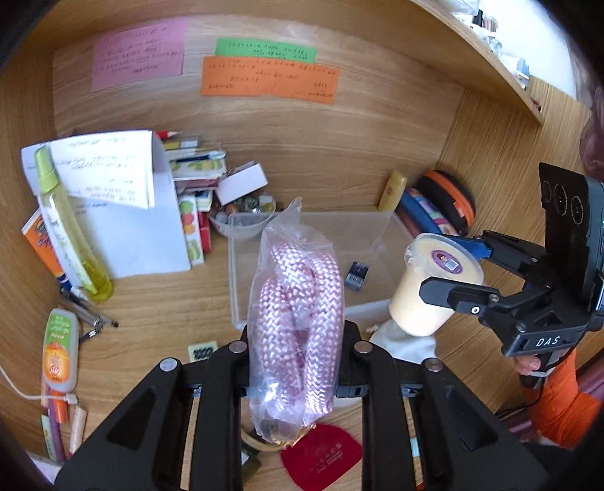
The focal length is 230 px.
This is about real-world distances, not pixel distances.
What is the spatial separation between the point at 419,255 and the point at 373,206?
391mm

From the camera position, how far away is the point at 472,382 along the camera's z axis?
0.223 metres

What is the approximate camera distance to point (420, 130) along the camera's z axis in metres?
0.409

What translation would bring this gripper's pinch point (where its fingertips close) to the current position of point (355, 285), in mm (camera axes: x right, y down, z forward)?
(76, 24, 190)

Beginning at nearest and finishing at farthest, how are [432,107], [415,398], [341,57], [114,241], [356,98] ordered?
[415,398]
[114,241]
[341,57]
[356,98]
[432,107]

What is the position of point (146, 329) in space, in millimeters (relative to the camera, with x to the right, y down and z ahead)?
(-189, 103, 222)

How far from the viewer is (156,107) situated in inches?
9.45

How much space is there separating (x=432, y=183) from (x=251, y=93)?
400 mm

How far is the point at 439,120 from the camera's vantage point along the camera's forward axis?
40.0 centimetres

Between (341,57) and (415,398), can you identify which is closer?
(415,398)

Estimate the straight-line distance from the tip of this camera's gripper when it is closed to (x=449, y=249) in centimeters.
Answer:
12.9

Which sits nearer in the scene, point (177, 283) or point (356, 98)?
point (177, 283)

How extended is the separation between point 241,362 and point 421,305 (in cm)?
12.4

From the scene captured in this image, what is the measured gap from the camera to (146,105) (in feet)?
0.757

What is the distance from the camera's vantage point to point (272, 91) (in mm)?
289

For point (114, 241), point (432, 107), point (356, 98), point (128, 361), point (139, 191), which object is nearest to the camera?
point (139, 191)

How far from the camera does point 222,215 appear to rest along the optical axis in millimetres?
309

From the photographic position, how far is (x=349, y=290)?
1.072 ft

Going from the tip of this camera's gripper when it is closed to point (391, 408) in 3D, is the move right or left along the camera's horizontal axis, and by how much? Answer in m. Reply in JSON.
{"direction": "right", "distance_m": 0.025}

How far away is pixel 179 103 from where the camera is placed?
0.826ft

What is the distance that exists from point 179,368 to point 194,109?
33.2 centimetres

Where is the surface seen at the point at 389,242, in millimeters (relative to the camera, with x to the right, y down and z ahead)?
(146, -2, 368)

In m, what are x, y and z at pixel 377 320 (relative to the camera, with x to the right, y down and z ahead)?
(0.092, 0.093, 0.262)

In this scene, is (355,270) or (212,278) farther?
(355,270)

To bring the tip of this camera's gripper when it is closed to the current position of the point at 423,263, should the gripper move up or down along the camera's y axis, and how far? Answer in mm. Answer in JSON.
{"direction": "up", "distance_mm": 22}

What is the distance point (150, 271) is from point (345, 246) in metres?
0.309

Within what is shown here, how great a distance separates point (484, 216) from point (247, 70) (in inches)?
20.33
